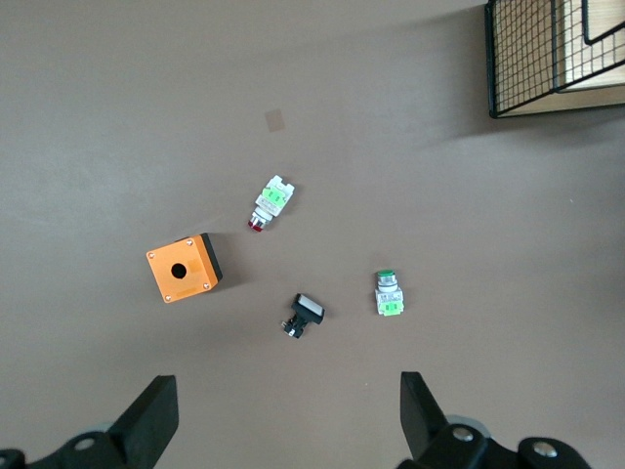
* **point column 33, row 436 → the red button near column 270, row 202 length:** 56.4 cm
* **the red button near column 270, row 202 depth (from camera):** 53.9 cm
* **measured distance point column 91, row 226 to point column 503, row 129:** 63.1 cm
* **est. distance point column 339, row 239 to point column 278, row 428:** 32.7 cm
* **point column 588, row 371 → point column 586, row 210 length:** 25.7 cm
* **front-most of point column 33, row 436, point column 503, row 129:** point column 503, row 129
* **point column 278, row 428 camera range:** 61.8 cm
